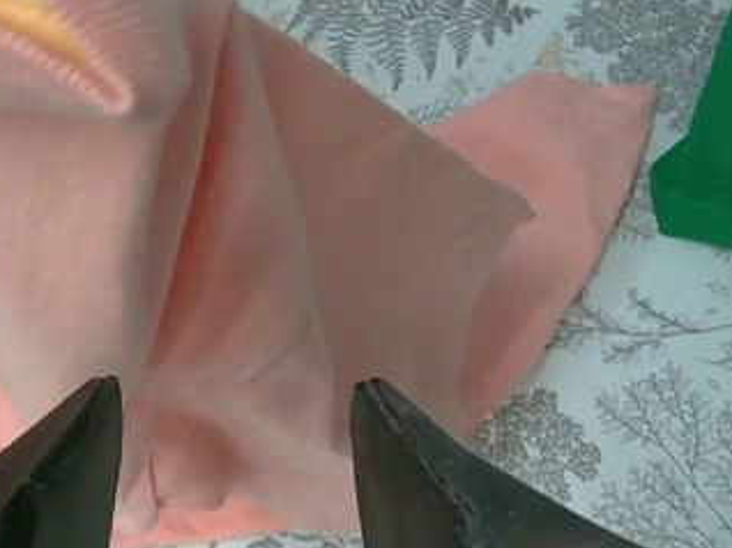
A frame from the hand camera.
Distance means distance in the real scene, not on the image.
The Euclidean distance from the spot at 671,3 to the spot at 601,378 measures 213mm.
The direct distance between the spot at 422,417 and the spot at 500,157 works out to 358mm.
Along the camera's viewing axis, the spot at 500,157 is 472mm out.
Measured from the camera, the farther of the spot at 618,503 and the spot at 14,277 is the spot at 618,503.
